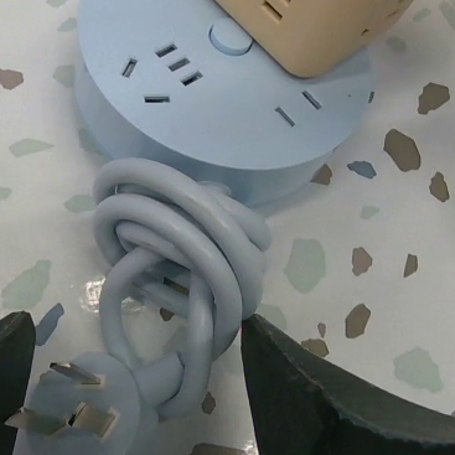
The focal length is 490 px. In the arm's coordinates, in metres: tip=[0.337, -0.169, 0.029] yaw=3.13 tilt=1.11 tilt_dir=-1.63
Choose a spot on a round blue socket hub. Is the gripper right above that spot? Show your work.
Round blue socket hub: at (177, 91)
Where the gripper would land: (133, 329)
Error right in the picture ≈ 0.010 m
Error up in the picture ≈ 0.068 m
Picture right, in the arm's axes = (cos(yaw), sin(yaw)) = (cos(3.13), sin(3.13)) = (-1.000, 0.012)
Picture up, in the arm's axes = (-sin(yaw), cos(yaw)) = (-0.012, -1.000)
Move = error right × picture right + error up × picture up = 0.010 × (-1.000, 0.012) + 0.068 × (-0.012, -1.000) = (-0.011, -0.068) m
Goal = tip + move = (0.337, -0.169) + (-0.011, -0.068) = (0.326, -0.237) m
Length of the move = √((-0.011)² + (-0.068)²) = 0.069 m
Lined up (within 0.02 m)? 0.069 ≥ 0.02, so no
